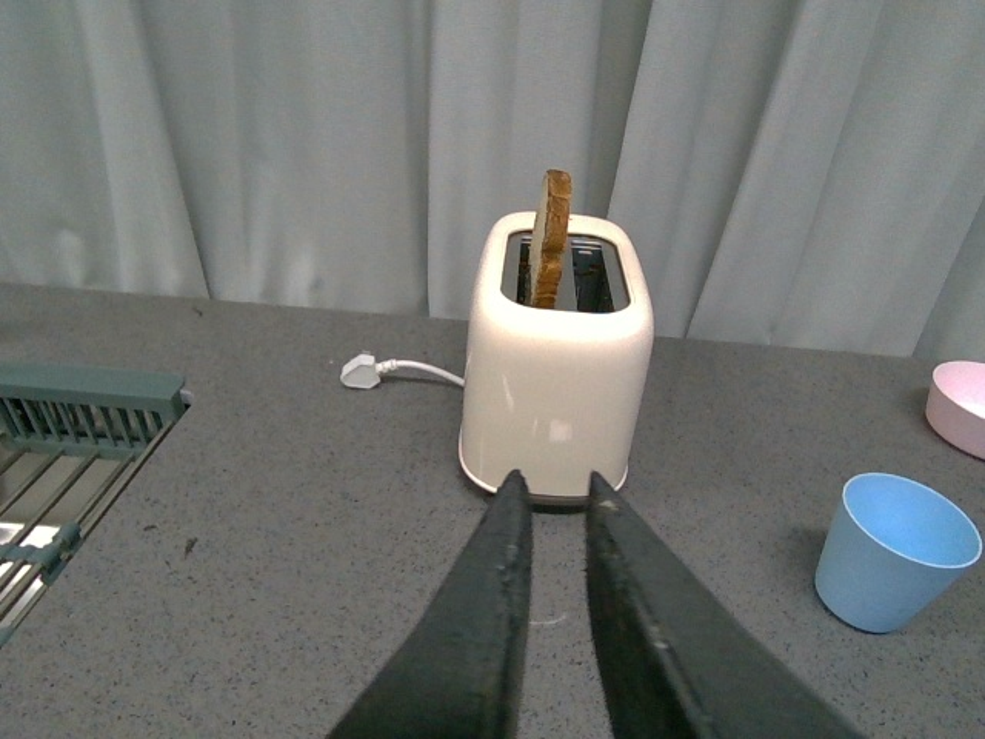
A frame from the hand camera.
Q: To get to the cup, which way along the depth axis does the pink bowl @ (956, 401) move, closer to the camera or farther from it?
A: closer
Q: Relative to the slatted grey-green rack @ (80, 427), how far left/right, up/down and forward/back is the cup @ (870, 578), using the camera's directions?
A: right: 63.7 cm / down: 7.5 cm / back: 22.6 cm
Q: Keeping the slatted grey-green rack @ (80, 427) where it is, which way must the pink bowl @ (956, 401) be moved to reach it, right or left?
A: left
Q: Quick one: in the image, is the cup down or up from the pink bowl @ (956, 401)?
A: down
